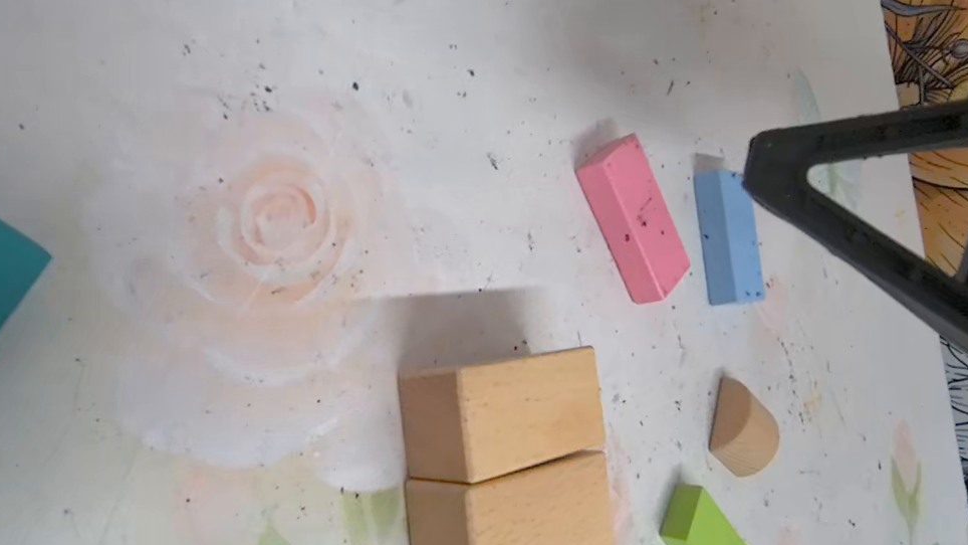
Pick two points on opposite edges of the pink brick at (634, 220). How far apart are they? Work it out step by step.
Real size ≈ 6.2 cm
Edge pixels: (603, 148), (667, 294)
Size in the image = √((667 − 603)² + (294 − 148)²) = 159 px
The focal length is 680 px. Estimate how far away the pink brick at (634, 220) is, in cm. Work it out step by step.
Distance = focal length × real size ÷ size in the image = 680 × 6.2 ÷ 159 = 26.5 cm
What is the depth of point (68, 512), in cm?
14.7
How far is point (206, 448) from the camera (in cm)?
16.7
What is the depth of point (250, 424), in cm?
17.5
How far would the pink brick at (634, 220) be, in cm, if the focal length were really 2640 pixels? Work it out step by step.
Distance = focal length × real size ÷ size in the image = 2640 × 6.2 ÷ 159 = 102.9 cm
